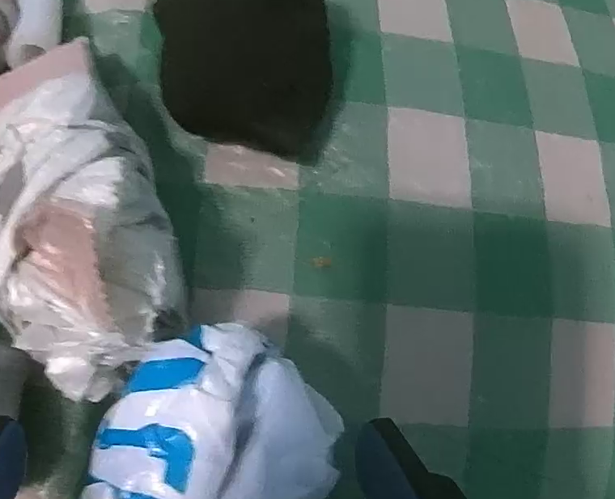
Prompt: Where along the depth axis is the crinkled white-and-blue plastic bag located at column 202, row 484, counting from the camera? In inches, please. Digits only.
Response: 3

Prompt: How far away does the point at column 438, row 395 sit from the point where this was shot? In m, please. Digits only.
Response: 0.15

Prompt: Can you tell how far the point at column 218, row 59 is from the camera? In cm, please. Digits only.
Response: 14

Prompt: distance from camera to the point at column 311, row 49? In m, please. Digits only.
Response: 0.14

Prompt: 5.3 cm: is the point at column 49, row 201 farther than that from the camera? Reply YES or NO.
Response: YES

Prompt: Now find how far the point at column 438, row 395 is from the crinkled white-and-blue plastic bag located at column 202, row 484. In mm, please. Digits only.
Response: 83

